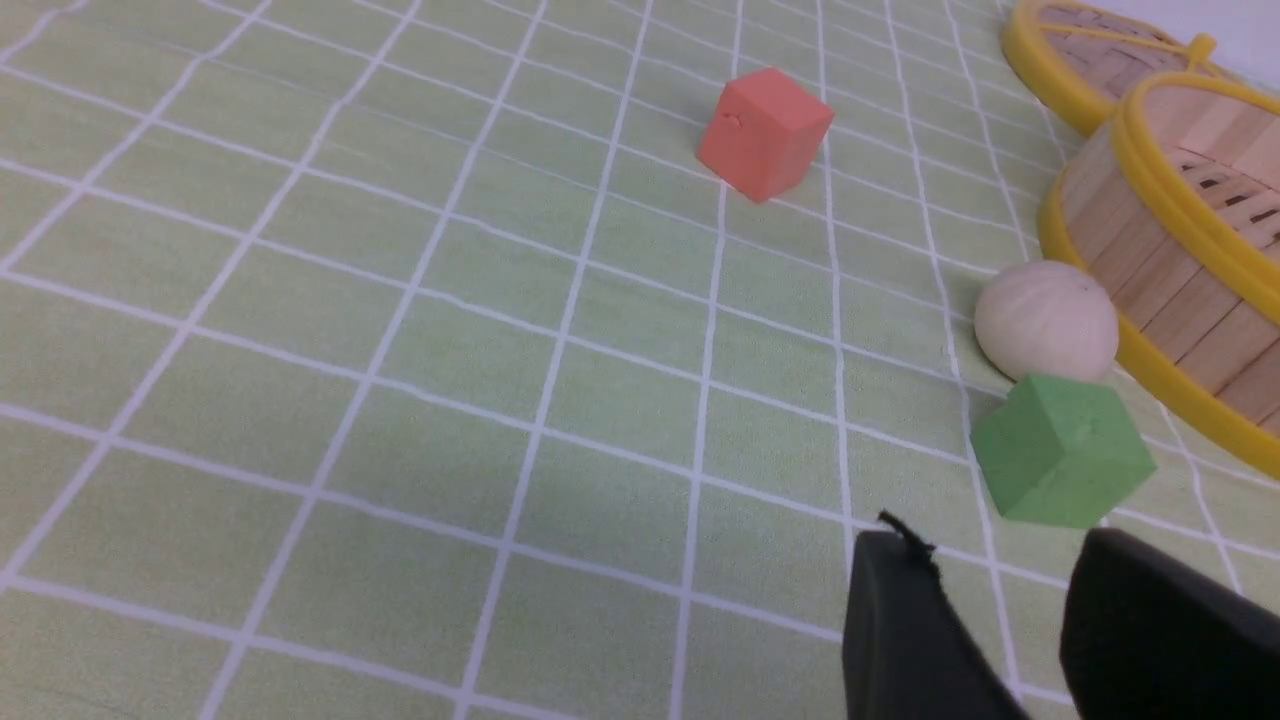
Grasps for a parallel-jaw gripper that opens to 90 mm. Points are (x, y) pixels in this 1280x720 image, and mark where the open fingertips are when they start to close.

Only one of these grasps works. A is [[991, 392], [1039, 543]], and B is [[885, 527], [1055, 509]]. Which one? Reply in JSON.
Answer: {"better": "A", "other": "finger_hits_object"}

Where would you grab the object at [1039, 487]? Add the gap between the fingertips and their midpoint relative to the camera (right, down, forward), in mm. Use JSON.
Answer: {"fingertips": [[1007, 381], [1101, 578]], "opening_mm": 79, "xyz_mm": [134, 33, 299]}

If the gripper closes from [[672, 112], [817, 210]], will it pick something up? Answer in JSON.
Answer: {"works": true}

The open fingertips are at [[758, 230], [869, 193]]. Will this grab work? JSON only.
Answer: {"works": false, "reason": "misses"}

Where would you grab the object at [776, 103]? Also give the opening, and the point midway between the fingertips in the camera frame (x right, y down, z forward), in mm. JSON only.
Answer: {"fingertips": [[708, 116], [808, 193]], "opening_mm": 56, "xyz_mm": [47, -90, 375]}

